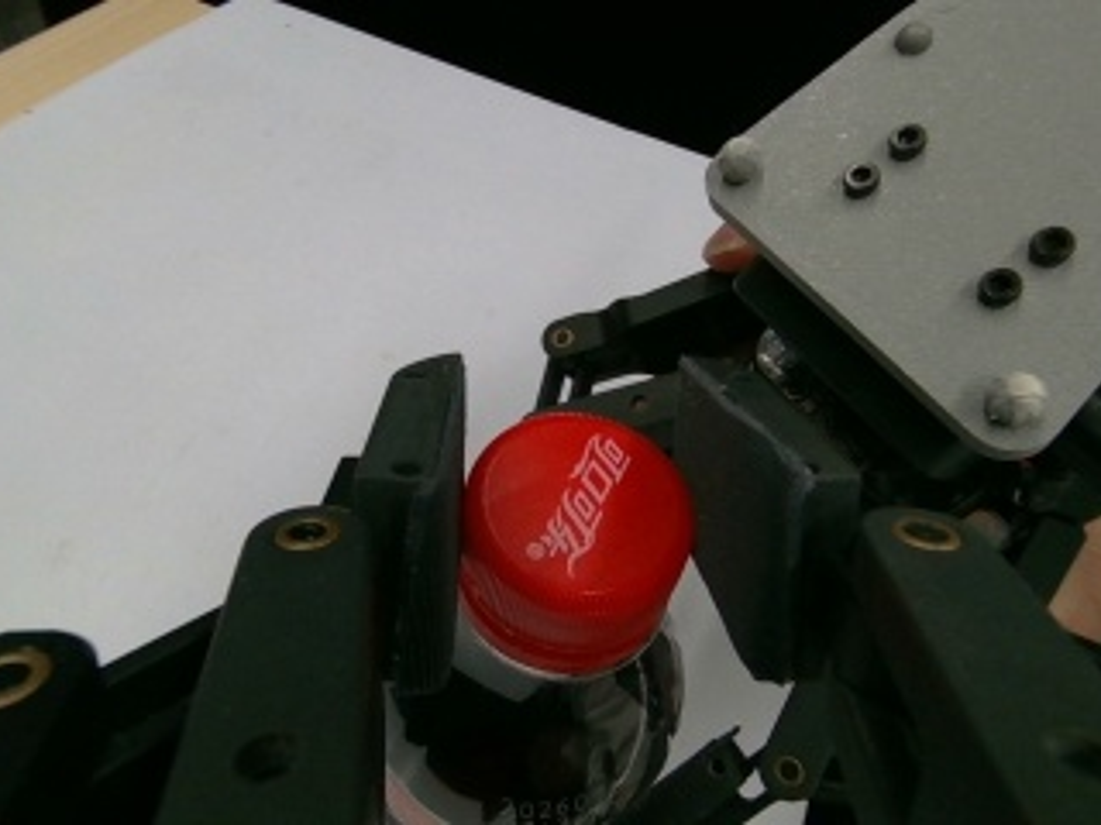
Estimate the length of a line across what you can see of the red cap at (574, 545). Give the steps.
Real size ≈ 3.4 cm
Edge pixels: (574, 410), (574, 678)
Size in pixels = 678 − 410 = 268 px
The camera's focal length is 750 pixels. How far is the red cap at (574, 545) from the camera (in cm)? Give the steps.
Distance = focal length × real size ÷ size in pixels = 750 × 3.4 ÷ 268 = 9.5 cm
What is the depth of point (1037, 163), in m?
0.102
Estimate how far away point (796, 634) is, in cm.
8.2
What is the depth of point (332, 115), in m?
0.450
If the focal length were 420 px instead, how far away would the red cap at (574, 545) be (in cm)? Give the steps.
Distance = focal length × real size ÷ size in pixels = 420 × 3.4 ÷ 268 = 5.3 cm
